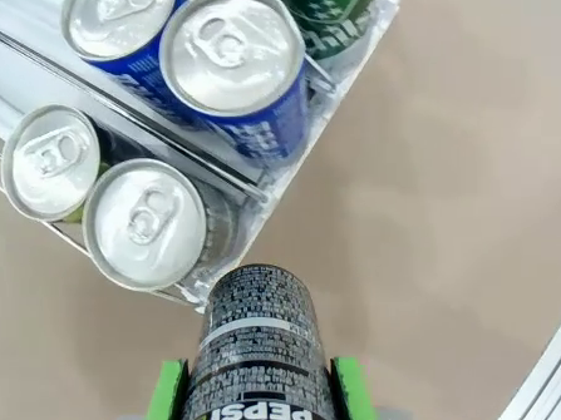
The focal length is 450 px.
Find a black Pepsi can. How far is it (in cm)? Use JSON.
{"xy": [257, 351], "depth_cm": 12.9}
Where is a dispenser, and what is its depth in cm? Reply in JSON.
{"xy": [10, 24], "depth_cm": 31.0}
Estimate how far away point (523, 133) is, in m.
0.27
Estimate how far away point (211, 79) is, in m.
0.15
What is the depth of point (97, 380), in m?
0.31
